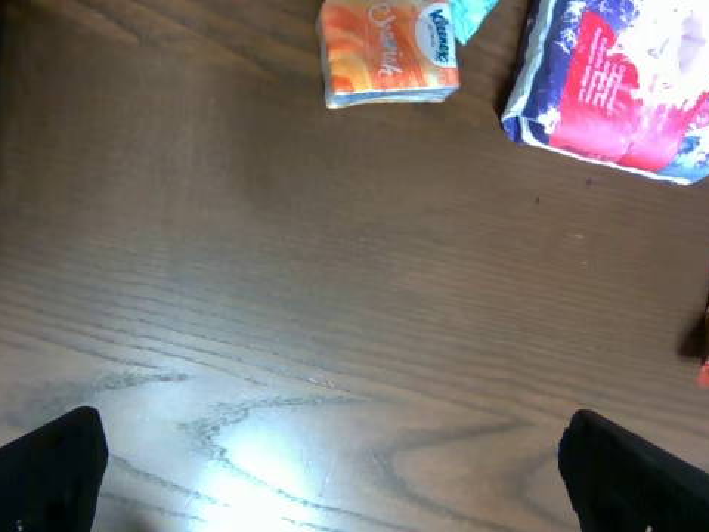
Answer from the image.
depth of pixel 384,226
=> Pixel 384,226 sits about 11.7 in away.
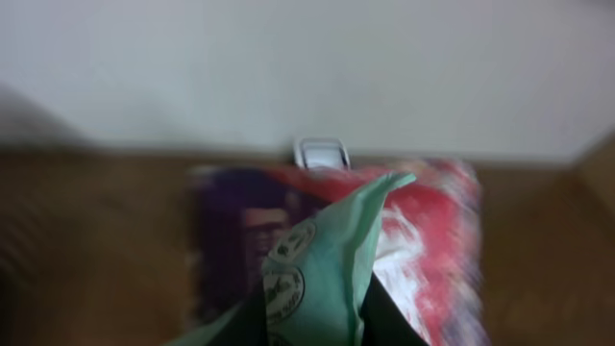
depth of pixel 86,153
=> Pixel 86,153 sits about 17.8 in away.
